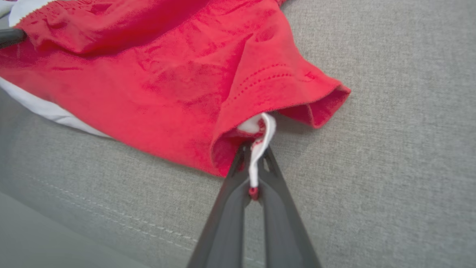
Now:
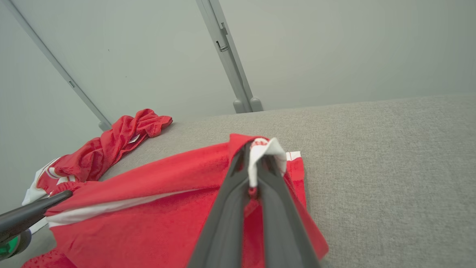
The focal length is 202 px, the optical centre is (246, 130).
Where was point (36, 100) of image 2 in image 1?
out of view
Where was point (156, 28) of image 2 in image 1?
out of view
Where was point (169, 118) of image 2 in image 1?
out of view
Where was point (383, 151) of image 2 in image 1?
out of view
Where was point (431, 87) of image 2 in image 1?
out of view
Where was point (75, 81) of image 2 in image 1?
out of view
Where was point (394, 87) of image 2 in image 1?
out of view
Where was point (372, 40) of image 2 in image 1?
out of view
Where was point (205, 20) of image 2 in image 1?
out of view
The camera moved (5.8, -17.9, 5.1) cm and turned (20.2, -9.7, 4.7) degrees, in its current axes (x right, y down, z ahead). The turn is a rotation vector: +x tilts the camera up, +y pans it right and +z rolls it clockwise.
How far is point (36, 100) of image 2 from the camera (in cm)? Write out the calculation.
In image 1: out of view, so can't triangulate
Estimated depth ~ 92.5 cm
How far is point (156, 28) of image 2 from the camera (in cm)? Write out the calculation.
In image 1: out of view, so can't triangulate
Estimated depth ~ 65.4 cm
